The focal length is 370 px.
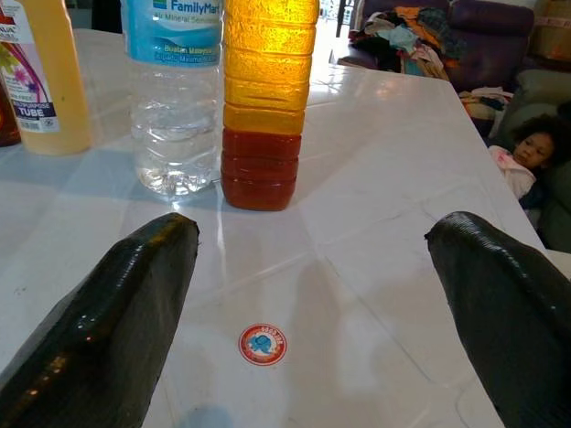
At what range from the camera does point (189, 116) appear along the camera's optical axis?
24.5 centimetres

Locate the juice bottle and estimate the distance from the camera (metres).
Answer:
(269,93), 0.225 metres

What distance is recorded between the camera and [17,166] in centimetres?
29.0

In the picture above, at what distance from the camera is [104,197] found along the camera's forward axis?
0.877 ft

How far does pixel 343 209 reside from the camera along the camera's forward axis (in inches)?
11.44

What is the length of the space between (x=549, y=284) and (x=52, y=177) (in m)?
0.32

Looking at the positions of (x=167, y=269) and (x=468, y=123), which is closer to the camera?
(x=167, y=269)

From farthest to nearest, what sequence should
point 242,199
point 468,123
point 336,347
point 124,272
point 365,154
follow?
1. point 468,123
2. point 365,154
3. point 242,199
4. point 336,347
5. point 124,272

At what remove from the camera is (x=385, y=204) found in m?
0.30

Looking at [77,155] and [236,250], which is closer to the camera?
[236,250]

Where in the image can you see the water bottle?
(175, 93)

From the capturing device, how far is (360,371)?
0.17 metres

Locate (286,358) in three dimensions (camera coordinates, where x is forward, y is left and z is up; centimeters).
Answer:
(17.7, -0.1, -6.8)

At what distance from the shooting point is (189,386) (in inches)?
6.28

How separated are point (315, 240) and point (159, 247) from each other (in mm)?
185

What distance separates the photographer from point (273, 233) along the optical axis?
10.09 inches

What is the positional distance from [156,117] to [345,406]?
0.666 feet

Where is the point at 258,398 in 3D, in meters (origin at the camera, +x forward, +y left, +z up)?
(0.159, 0.012, -0.078)

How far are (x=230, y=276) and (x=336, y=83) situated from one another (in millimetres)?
471
